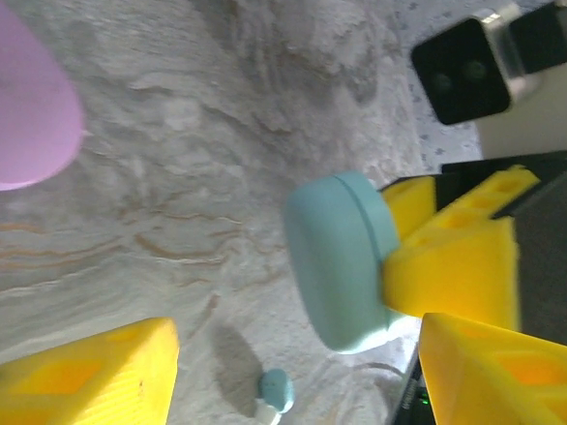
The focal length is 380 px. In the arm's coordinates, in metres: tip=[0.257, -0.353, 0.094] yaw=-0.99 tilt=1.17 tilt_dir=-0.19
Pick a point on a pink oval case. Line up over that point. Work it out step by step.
Pink oval case: pixel (29, 107)
Going straight down, the gripper lands at: (107, 324)
Offset right in the picture ≈ -0.046 m
Offset up in the picture ≈ 0.055 m
Picture right, in the arm's axes = (cos(yaw), sin(yaw)) = (cos(-0.99), sin(-0.99)) = (0.549, -0.836)
Picture up, in the arm's axes = (-sin(yaw), cos(yaw)) = (0.836, 0.549)
Move = offset right · picture right + offset up · picture up = -0.046 · (0.549, -0.836) + 0.055 · (0.836, 0.549) = (0.021, 0.069) m
Goal = tip + move = (0.257, -0.353) + (0.021, 0.069) = (0.278, -0.284) m
Distance to move = √(0.021² + 0.069²) = 0.072 m
Lined up before moving (within 0.02 m)? 0.072 ≥ 0.02, so no
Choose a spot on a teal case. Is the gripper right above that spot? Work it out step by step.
Teal case: pixel (339, 224)
Going straight down, the gripper lands at: (107, 324)
Offset right in the picture ≈ 0.014 m
Offset up in the picture ≈ 0.029 m
Picture right, in the arm's axes = (cos(yaw), sin(yaw)) = (cos(-0.99), sin(-0.99)) = (0.549, -0.836)
Picture up, in the arm's axes = (-sin(yaw), cos(yaw)) = (0.836, 0.549)
Move = offset right · picture right + offset up · picture up = 0.014 · (0.549, -0.836) + 0.029 · (0.836, 0.549) = (0.032, 0.004) m
Goal = tip + move = (0.257, -0.353) + (0.032, 0.004) = (0.289, -0.349) m
Distance to move = √(0.032² + 0.004²) = 0.032 m
Lined up (within 0.02 m)? 0.032 ≥ 0.02, so no
